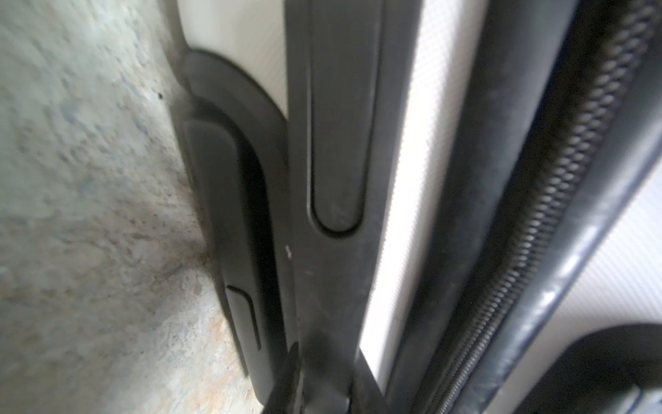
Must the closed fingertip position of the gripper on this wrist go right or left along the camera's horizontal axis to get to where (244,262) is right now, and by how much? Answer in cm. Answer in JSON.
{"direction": "left", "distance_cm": 3.0}

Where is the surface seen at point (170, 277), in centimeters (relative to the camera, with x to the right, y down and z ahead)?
(-5.5, 2.0, 8.4)

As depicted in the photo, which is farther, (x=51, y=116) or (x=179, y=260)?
(x=179, y=260)

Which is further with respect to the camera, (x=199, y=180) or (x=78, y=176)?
(x=199, y=180)

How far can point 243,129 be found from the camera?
0.071 meters

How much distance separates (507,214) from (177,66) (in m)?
0.108

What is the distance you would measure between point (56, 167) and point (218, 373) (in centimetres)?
11.2

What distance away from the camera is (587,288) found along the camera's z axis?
69 millimetres

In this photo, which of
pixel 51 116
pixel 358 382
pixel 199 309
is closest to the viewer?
pixel 51 116

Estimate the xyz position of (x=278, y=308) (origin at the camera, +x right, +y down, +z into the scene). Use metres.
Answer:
(-0.019, 0.038, 0.105)

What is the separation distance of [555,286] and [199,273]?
12.3cm

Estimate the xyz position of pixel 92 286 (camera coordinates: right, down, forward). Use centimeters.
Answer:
(-6.0, 1.6, 6.1)

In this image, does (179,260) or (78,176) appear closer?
(78,176)

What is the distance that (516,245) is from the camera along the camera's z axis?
62mm

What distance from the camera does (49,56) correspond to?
0.048 metres

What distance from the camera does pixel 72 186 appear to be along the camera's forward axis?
2.14 inches

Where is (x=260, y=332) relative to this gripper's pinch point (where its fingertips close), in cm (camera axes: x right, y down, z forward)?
(-2.8, 0.0, 1.7)

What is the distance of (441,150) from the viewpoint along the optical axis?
0.062 m

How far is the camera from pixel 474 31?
51mm

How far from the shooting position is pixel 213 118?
0.239ft

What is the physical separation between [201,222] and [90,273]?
39mm

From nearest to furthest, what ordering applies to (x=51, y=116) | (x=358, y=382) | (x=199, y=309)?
(x=51, y=116) < (x=358, y=382) < (x=199, y=309)

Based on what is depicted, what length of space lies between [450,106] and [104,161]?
8.9cm

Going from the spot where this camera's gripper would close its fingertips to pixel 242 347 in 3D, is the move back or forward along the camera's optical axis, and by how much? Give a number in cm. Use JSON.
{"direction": "forward", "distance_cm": 2.9}

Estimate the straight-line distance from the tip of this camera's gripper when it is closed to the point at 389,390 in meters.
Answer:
0.070

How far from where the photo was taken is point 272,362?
120 mm
